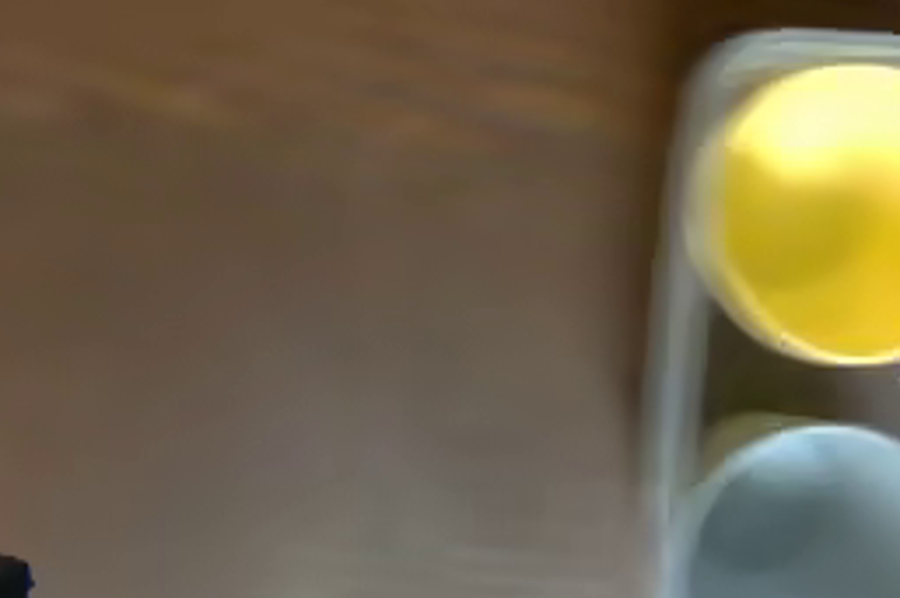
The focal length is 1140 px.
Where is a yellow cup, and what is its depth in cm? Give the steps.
Position in the image: (845, 208)
Edge pixels: (813, 363), (878, 65)
Size in the image = √((878 - 813)² + (363 - 65)²) = 305 px
Real size ≈ 7.6 cm
Distance from the camera = focal length × real size / size in the image = 1140 × 7.6 / 305 = 28.4 cm
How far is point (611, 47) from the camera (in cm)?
36.8
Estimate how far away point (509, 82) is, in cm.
36.6
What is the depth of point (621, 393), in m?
0.370
